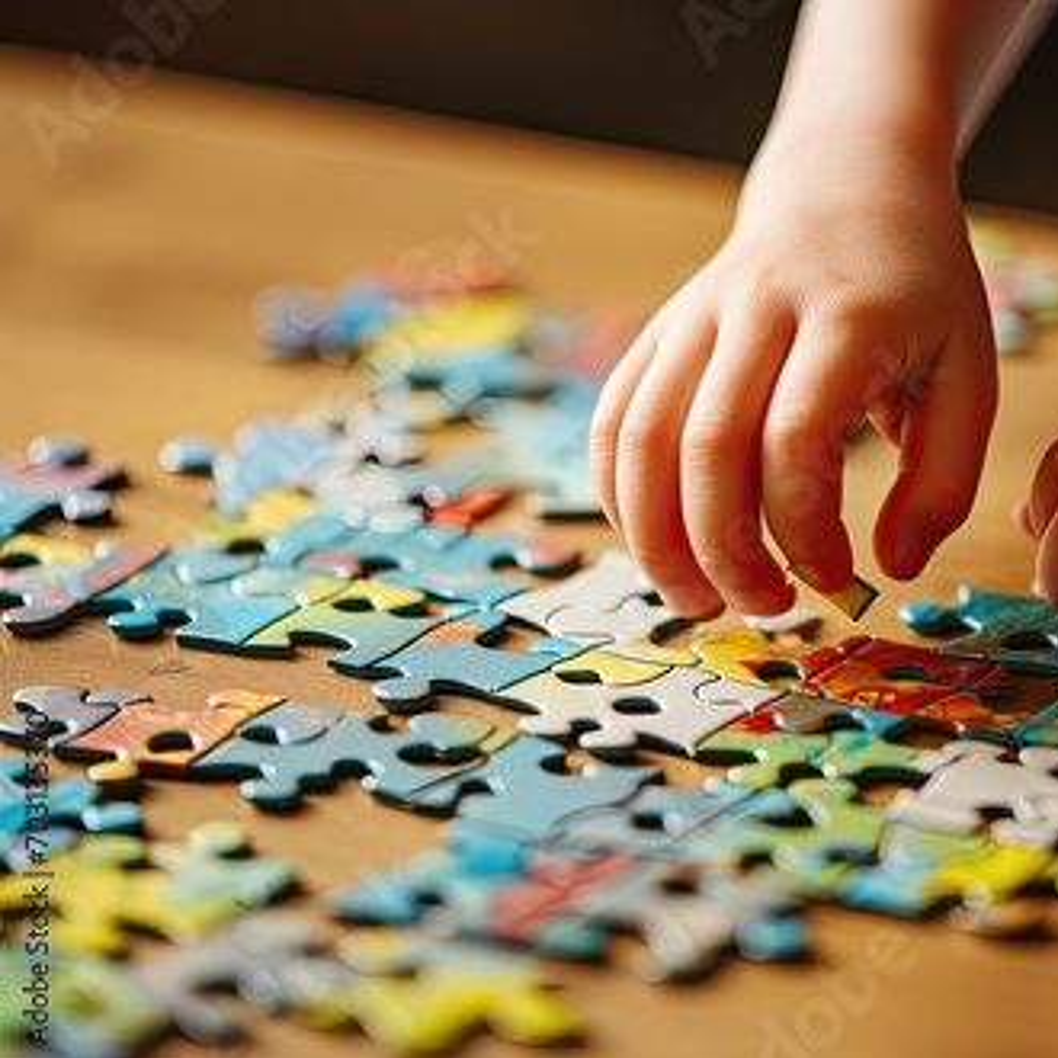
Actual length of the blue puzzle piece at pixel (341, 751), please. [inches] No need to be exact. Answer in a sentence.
I'd say 2in.

